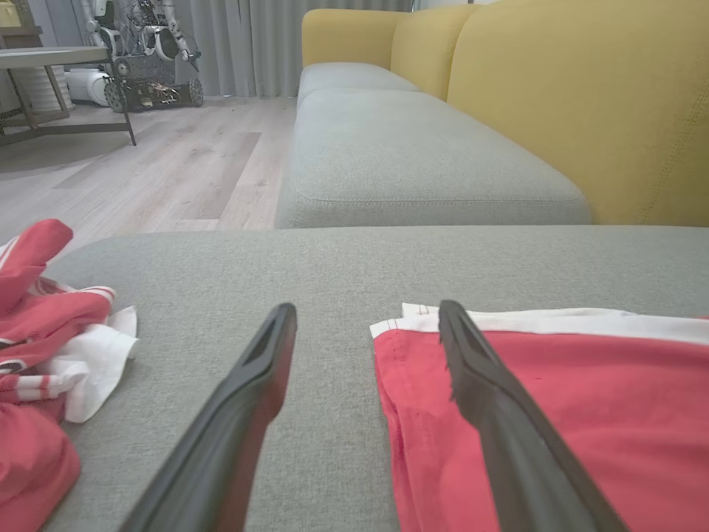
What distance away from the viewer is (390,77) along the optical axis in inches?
75.98

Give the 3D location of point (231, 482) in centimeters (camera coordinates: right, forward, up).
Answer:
(-2.1, 6.0, -3.7)

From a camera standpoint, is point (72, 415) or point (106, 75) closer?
point (72, 415)

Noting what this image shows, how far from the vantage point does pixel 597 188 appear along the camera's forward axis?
671 millimetres

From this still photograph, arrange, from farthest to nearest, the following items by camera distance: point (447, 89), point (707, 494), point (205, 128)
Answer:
point (205, 128)
point (447, 89)
point (707, 494)

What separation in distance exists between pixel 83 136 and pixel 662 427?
2743 millimetres

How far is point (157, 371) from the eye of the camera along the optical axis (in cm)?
22.8

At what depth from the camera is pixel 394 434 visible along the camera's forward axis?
0.18 m

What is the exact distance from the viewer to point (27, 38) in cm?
221.5

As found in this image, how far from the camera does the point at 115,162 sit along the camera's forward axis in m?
1.73

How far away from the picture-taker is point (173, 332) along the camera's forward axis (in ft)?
0.84

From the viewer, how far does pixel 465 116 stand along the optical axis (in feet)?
3.52

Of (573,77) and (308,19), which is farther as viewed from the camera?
(308,19)

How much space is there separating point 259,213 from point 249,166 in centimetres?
53.2

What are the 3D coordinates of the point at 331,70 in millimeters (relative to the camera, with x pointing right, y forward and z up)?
(-126, 2090, 1111)

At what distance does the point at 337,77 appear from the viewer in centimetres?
181.1

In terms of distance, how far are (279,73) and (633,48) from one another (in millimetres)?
3310

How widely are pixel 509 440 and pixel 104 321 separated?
278 millimetres

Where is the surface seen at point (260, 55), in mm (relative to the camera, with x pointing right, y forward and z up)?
(-835, 3278, 1877)

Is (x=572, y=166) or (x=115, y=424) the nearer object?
(x=115, y=424)

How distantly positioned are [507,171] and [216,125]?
7.253 ft

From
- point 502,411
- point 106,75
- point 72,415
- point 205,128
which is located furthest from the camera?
point 106,75

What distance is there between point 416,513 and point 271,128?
2.50 m
